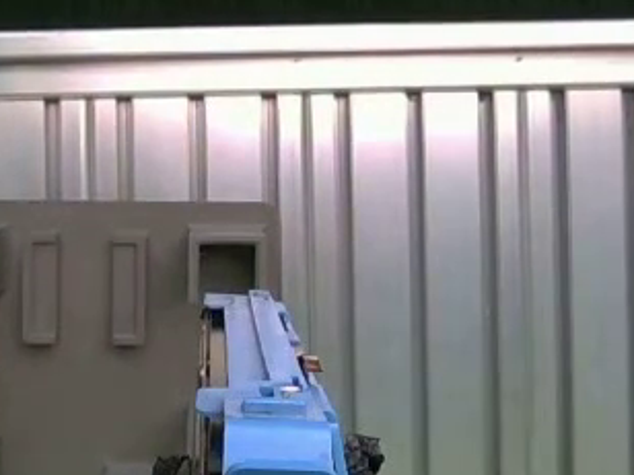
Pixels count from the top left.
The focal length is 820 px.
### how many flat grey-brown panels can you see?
just one

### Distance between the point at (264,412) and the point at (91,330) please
12 inches

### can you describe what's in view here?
a pale blue mechanical part reaches up from the bottom of the view, in front of a silvery ridged metal surface. on the left there's a flat grey-brown panel with rounded corners and rectangular recesses. the very top edge of the picture is dark.

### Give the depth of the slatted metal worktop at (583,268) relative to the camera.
19 inches

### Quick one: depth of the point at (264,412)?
6 inches

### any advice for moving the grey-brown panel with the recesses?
first make sure the gripper is clear of the recesses so it doesn't snag, then move the panel slowly and keep it flat.

